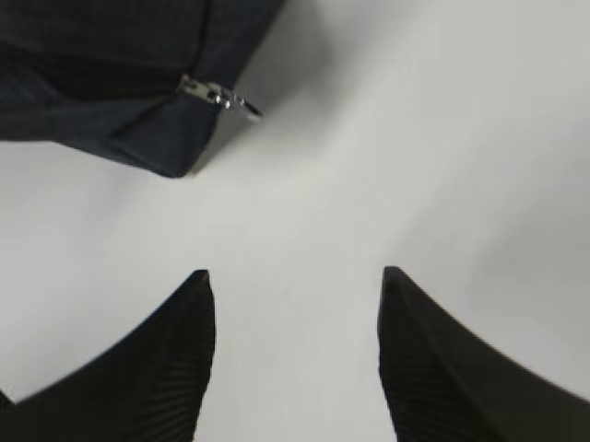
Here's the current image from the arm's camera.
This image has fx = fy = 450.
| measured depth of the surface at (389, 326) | 10.5 centimeters |
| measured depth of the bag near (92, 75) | 13.2 centimeters |
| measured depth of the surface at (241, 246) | 26.3 centimeters |
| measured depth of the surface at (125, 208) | 28.6 centimeters |
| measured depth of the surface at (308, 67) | 24.1 centimeters |
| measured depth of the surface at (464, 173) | 22.1 centimeters |
